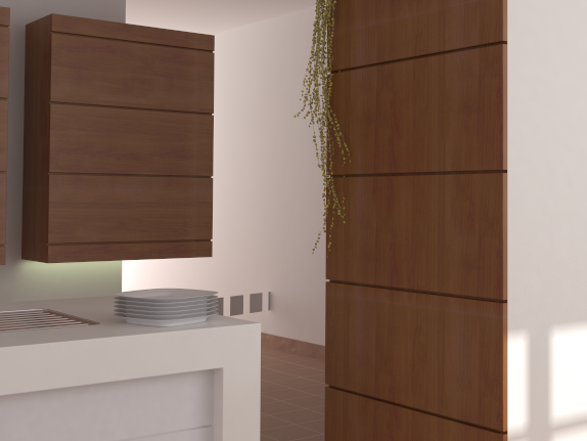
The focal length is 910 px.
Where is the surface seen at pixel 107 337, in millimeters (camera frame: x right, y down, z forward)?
(-413, 259, 2068)

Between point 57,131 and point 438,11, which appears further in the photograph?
point 57,131

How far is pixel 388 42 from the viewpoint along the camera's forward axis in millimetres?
3193

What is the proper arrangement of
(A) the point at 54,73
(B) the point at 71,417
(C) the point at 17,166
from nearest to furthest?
1. (B) the point at 71,417
2. (A) the point at 54,73
3. (C) the point at 17,166

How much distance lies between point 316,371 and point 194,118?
1.98m

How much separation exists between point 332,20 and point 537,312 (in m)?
1.32

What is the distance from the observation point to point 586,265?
9.87 feet

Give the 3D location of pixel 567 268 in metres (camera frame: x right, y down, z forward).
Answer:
(0.90, 0.16, 2.95)

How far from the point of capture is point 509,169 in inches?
109

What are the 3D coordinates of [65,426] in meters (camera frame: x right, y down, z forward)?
(-0.50, 0.45, 2.05)

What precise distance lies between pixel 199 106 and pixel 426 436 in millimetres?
2434

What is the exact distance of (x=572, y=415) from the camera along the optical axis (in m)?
2.97

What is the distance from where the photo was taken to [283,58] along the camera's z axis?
6.74m

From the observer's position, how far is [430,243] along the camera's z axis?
9.94 ft

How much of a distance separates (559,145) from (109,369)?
1641 millimetres

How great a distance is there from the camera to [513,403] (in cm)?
281

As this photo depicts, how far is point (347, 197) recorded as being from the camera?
11.1ft

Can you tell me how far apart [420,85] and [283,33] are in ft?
12.6

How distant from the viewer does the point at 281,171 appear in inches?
267

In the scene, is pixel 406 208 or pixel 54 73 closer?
pixel 406 208

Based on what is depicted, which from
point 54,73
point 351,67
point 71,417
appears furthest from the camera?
point 54,73

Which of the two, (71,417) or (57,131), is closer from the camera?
(71,417)

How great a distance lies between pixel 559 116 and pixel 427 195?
0.51m
